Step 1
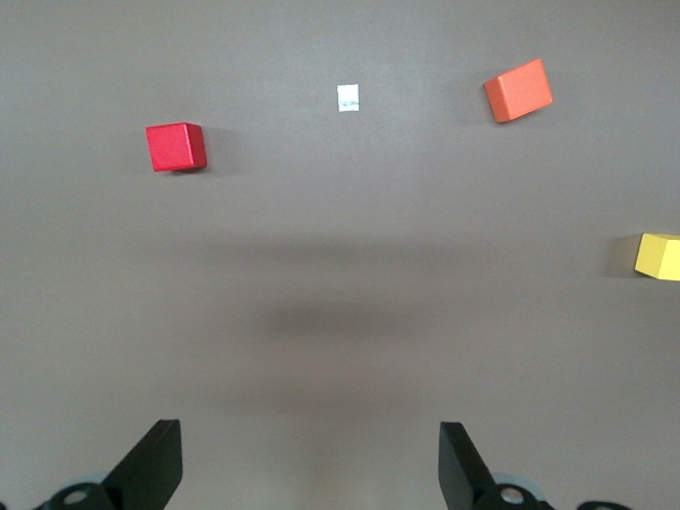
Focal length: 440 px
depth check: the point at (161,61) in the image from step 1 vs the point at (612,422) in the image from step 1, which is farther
point at (612,422) in the image from step 1
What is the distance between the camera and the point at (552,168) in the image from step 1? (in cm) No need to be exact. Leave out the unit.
54
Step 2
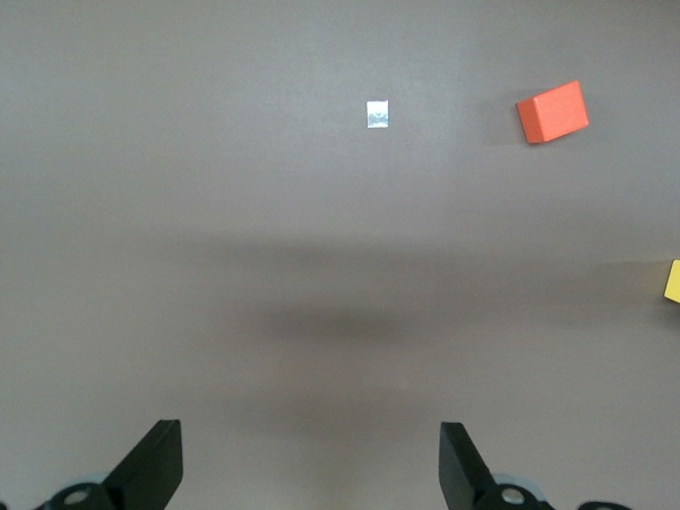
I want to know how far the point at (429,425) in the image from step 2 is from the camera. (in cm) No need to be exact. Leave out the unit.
60
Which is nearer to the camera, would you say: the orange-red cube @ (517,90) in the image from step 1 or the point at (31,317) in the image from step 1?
orange-red cube @ (517,90) in the image from step 1
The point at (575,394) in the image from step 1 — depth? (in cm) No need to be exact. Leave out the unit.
61
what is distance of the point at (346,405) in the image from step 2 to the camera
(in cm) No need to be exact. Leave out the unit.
59
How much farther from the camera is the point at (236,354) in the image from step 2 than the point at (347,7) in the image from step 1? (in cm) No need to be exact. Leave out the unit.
8
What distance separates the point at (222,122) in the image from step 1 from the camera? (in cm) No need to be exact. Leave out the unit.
53
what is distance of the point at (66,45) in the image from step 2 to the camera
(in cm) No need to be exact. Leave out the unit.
50
